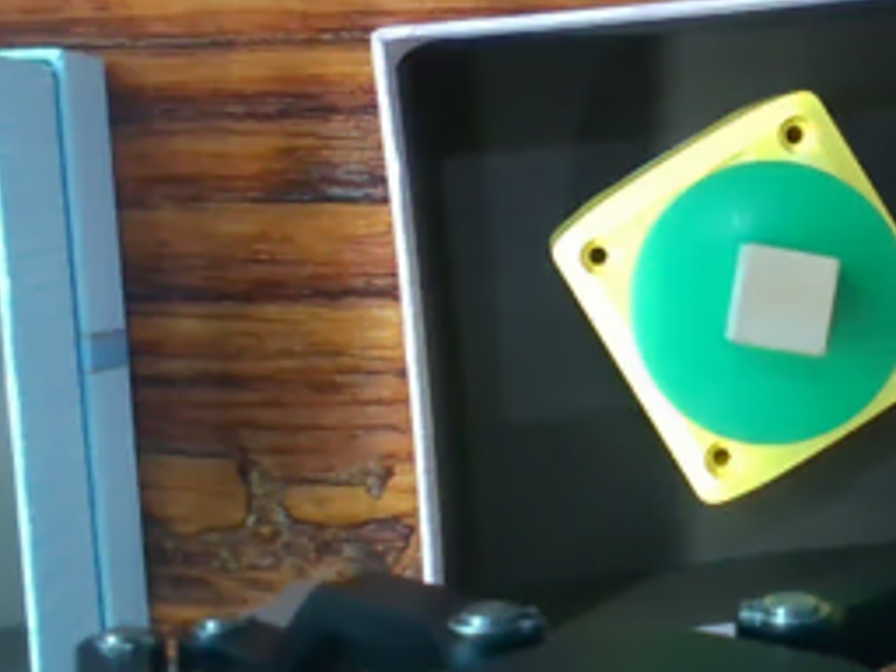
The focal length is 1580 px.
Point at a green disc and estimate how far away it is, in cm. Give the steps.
Position in the image: (764, 397)
Edge pixels: (770, 162), (770, 442)
Size in the image = 442 − 162 = 280 px
Actual size ≈ 5.7 cm
Depth = focal length × actual size / size in the image = 1580 × 5.7 / 280 = 32.2 cm
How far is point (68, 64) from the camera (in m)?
0.388
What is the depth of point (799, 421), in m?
0.317
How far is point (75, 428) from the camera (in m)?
0.372
